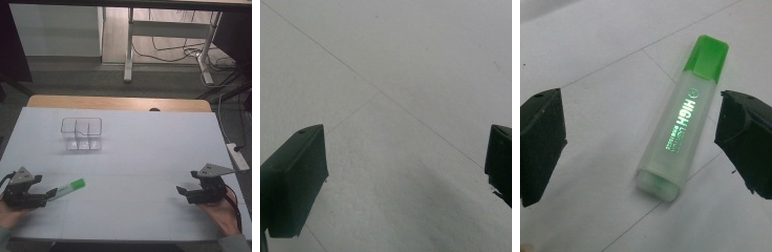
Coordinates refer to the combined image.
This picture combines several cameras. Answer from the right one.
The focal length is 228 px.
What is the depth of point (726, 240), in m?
0.115
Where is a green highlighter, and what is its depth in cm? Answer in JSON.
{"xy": [682, 121], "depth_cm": 13.1}
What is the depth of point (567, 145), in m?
0.131
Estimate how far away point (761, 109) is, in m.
0.086
